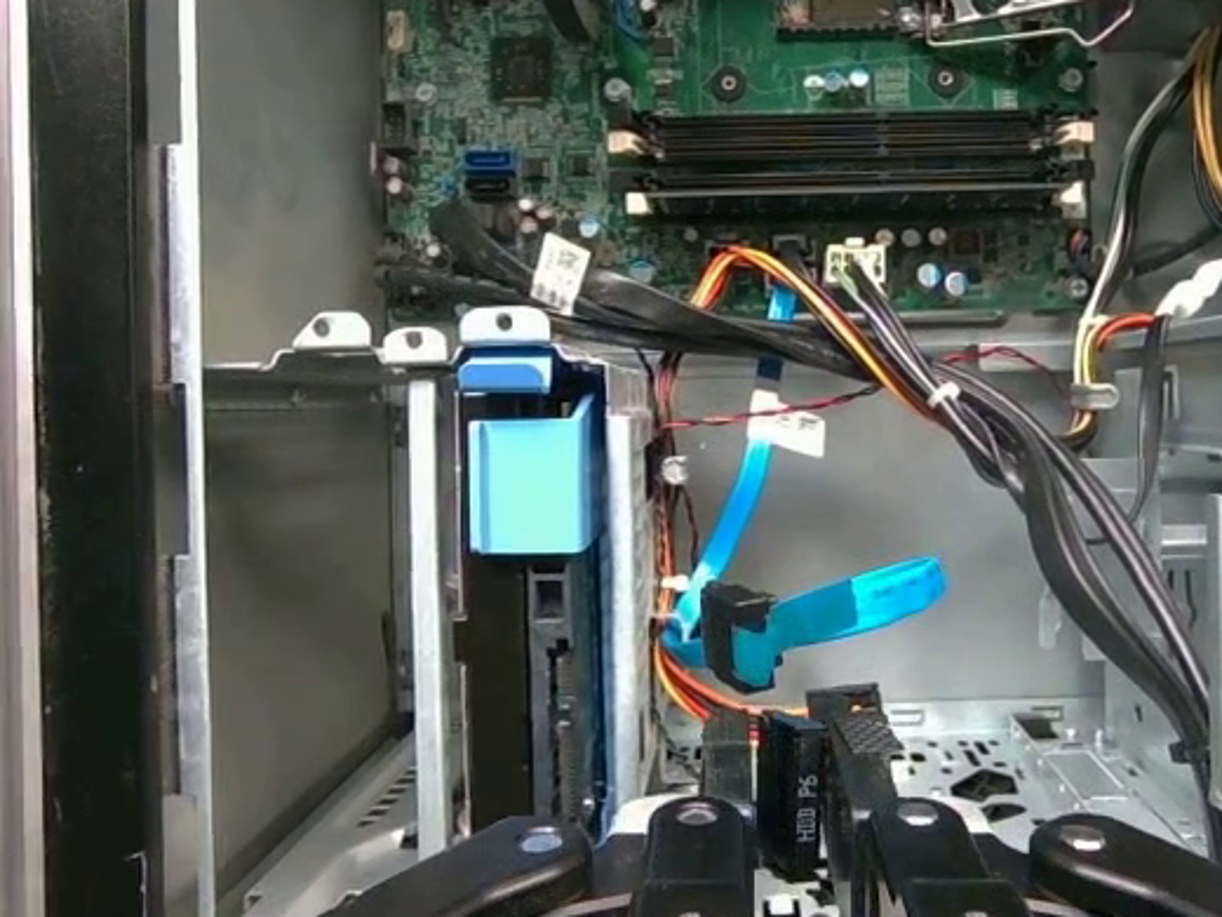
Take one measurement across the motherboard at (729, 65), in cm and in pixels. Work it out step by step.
Physical size ≈ 24.3 cm
Edge pixels: (386, 65), (1089, 65)
Size in the image = 1089 - 386 = 703 px
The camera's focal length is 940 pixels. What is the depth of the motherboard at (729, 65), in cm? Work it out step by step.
Distance = focal length · physical size / size in the image = 940 · 24.3 / 703 = 32.5 cm
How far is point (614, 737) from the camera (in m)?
0.193
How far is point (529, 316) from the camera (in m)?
0.180
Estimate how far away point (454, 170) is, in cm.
32.2
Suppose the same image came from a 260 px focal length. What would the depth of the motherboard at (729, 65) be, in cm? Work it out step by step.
Distance = focal length · physical size / size in the image = 260 · 24.3 / 703 = 9.0 cm
